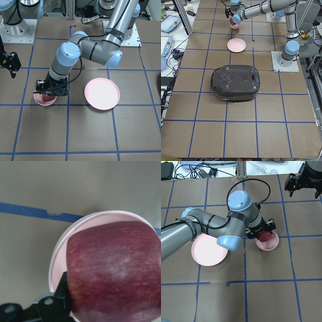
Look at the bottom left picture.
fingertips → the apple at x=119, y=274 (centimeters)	4.1
